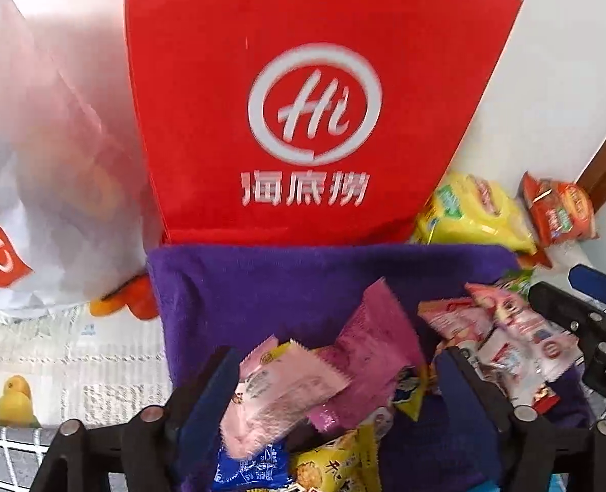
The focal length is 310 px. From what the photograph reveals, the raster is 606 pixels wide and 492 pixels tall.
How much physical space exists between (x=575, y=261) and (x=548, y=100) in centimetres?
25.7

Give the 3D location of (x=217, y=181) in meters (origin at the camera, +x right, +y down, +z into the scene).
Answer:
(-0.061, -0.046, 0.213)

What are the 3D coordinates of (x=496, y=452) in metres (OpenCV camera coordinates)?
(0.045, 0.050, 0.053)

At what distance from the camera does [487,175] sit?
397mm

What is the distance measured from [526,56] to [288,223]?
0.34 metres

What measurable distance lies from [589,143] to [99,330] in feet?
2.42

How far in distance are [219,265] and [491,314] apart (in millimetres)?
219

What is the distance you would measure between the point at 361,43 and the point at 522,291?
0.23m

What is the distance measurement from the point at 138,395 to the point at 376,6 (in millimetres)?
296

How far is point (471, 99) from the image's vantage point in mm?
177

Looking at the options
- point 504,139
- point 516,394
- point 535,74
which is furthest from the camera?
point 504,139

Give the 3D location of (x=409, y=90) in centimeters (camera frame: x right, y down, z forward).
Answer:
(6.4, -10.1, 17.4)

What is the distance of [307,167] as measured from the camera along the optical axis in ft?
0.71

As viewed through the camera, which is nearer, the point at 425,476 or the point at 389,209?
the point at 425,476

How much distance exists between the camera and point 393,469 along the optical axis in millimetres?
165

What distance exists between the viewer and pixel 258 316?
0.23m

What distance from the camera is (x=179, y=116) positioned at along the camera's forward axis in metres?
0.17

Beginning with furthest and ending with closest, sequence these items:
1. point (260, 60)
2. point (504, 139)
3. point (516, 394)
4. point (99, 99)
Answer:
point (504, 139) → point (99, 99) → point (516, 394) → point (260, 60)

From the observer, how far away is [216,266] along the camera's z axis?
24.1cm

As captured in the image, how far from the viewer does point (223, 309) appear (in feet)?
0.76

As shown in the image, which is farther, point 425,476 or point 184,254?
point 184,254

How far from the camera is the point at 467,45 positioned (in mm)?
145

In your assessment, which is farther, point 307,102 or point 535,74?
point 535,74
